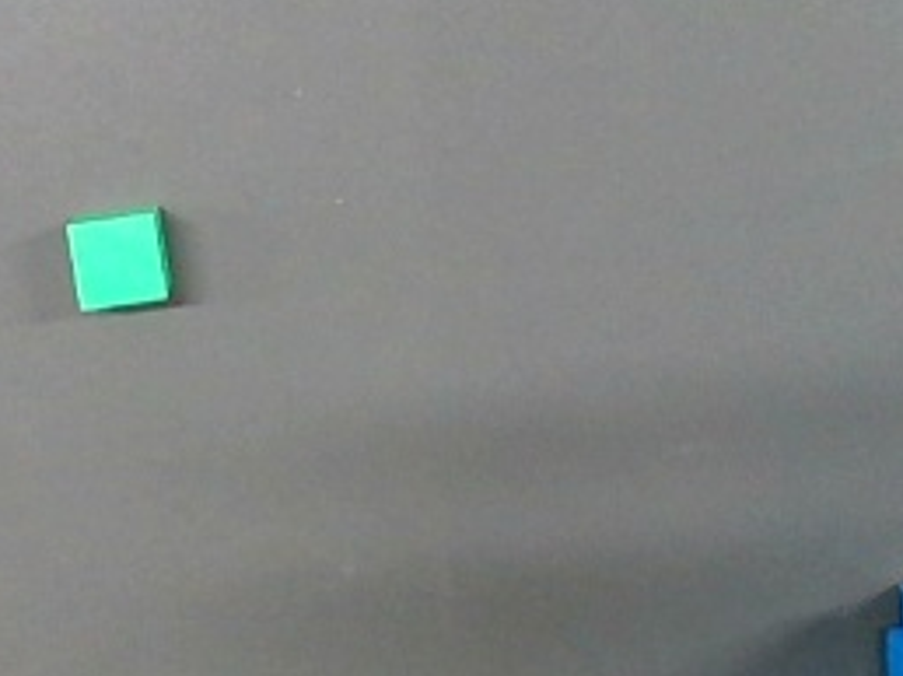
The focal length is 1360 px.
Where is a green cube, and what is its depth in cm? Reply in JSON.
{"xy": [120, 264], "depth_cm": 53.7}
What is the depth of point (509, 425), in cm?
58.4
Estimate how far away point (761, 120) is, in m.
0.56
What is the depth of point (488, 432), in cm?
58.5
